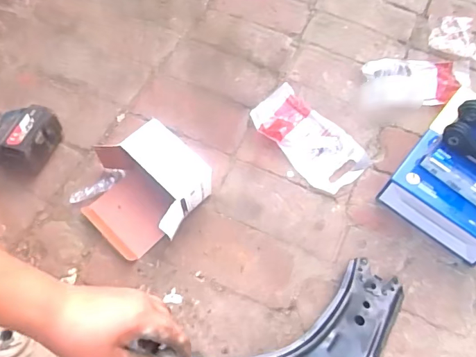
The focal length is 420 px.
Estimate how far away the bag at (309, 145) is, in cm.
82.8
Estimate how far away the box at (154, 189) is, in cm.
72.5
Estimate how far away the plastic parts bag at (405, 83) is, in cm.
89.1
